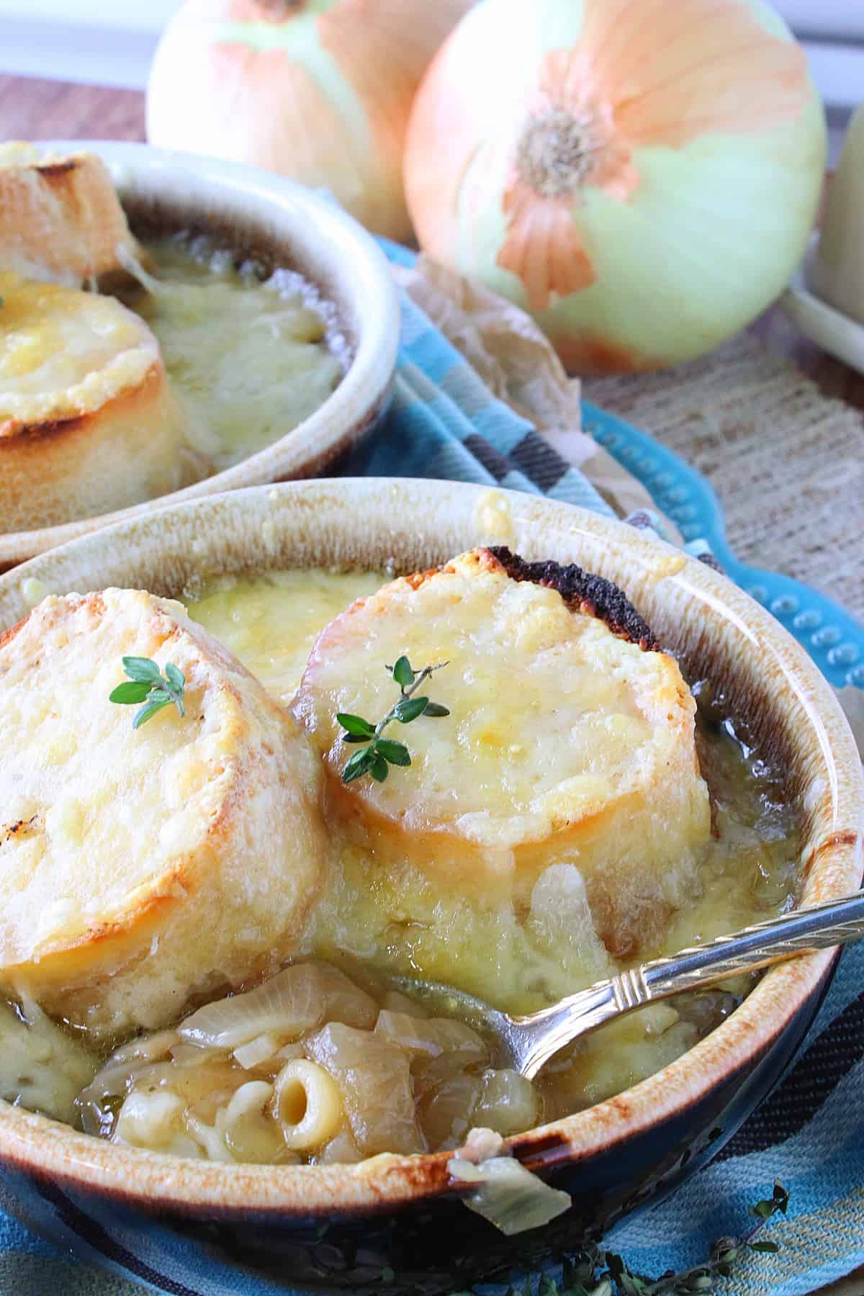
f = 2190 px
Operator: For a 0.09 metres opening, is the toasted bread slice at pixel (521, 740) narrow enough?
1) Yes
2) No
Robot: 1)
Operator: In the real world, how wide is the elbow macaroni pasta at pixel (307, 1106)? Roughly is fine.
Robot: 0.01 metres
